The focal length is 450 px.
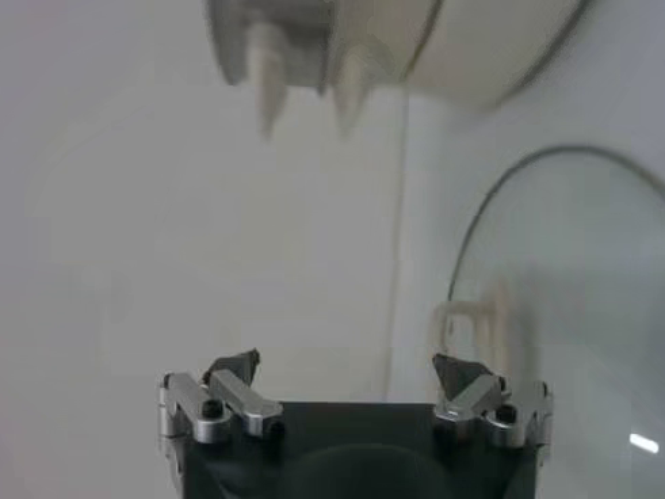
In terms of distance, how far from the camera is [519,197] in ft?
1.065

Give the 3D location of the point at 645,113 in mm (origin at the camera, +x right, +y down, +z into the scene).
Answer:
(154, -67, 218)

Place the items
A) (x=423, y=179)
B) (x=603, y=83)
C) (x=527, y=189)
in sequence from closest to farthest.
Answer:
(x=603, y=83), (x=527, y=189), (x=423, y=179)

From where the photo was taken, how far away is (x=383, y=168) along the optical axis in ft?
2.122

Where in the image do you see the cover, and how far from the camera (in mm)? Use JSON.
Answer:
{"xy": [599, 326], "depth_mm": 240}

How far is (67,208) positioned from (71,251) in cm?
5.9

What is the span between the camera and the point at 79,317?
0.604 m

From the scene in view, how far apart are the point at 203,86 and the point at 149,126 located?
0.308 ft

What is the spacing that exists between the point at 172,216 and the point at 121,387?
0.246m

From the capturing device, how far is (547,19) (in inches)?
10.50

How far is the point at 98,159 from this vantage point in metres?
0.606

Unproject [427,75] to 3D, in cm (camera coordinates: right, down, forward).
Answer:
(6.6, -12.1, 31.0)

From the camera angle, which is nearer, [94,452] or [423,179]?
[423,179]

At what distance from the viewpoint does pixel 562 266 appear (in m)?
0.273

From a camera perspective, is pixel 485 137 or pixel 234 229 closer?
pixel 485 137

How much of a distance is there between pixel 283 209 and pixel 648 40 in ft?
1.557

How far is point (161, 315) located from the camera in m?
0.616

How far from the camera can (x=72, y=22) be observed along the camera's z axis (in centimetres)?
59.5
